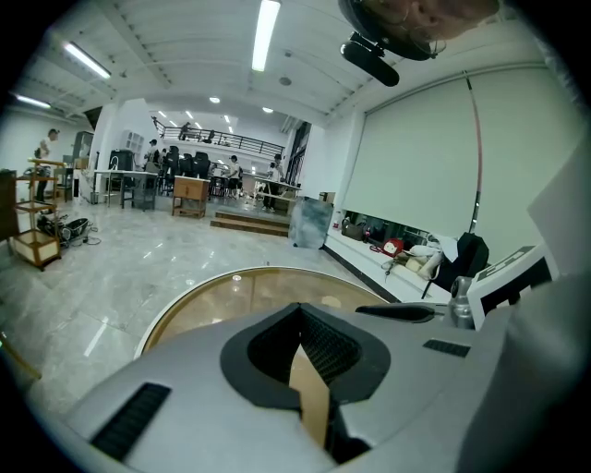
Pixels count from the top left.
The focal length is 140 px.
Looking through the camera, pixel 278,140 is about 4.8 m away.
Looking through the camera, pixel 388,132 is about 1.4 m away.
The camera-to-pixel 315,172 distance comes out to 3.0 m.
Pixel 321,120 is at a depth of 2.6 m.
